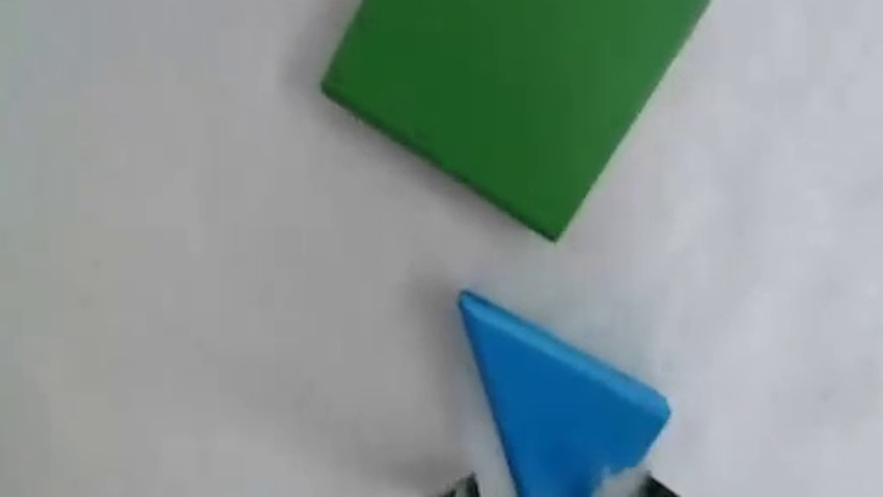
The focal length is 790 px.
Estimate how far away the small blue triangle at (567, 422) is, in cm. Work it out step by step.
Actual size ≈ 2.4 cm
Opposite edges: (500, 444), (658, 394)
Apparent size = sqrt((658 - 500)^2 + (444 - 394)^2) = 166 px
Distance = focal length * actual size / apparent size = 790 * 2.4 / 166 = 11.4 cm
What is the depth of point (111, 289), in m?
0.112
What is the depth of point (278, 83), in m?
0.104
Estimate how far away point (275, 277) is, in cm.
11.2
